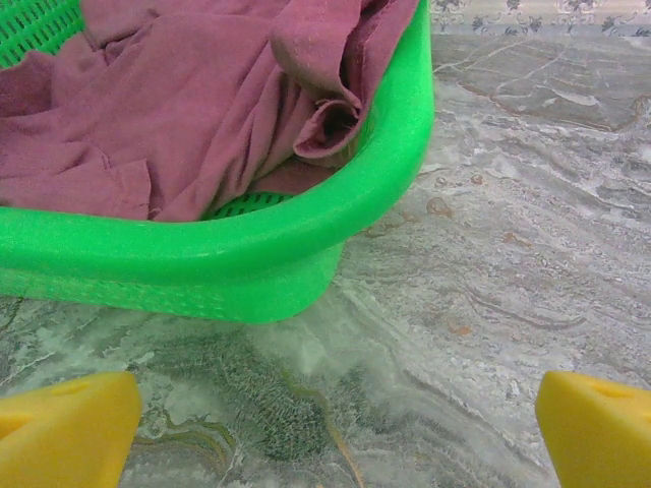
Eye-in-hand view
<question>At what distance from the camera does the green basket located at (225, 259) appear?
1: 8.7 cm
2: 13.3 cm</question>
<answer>1</answer>
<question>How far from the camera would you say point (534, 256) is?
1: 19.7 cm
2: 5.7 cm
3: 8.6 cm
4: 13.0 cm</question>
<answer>1</answer>
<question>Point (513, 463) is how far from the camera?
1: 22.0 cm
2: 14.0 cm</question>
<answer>2</answer>
